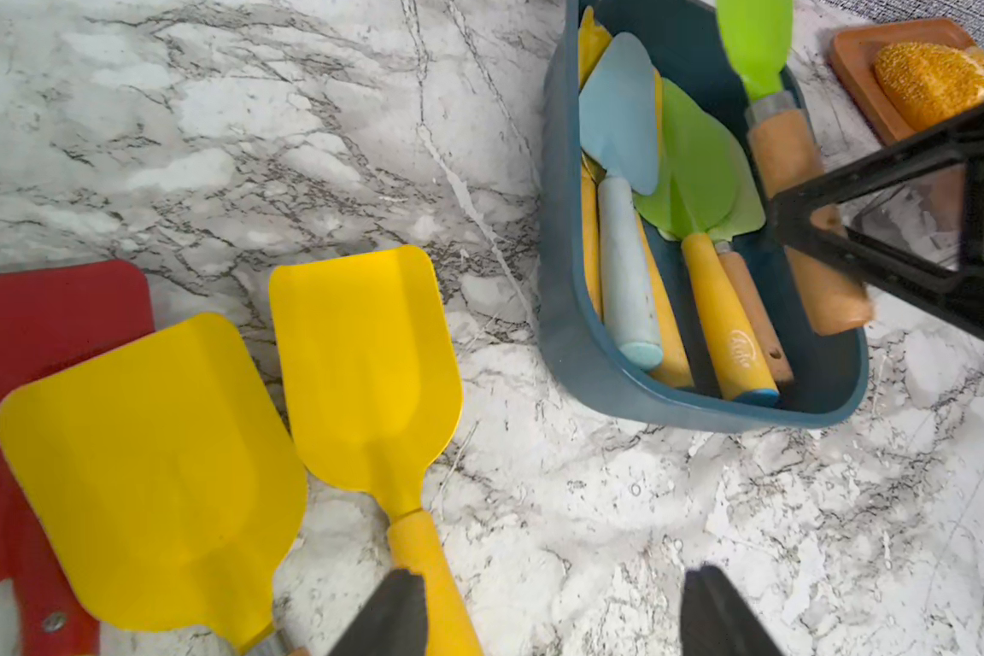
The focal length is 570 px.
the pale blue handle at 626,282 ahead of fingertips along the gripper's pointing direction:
6.5 inches
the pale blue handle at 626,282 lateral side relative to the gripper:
Right
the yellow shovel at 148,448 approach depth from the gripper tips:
3.0 inches
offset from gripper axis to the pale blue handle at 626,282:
Right: 1.5 inches and down: 1.3 inches
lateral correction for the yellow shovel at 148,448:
Left
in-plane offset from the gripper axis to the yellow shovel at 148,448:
Left: 5.0 inches and down: 1.7 inches
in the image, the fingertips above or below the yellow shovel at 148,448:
Below
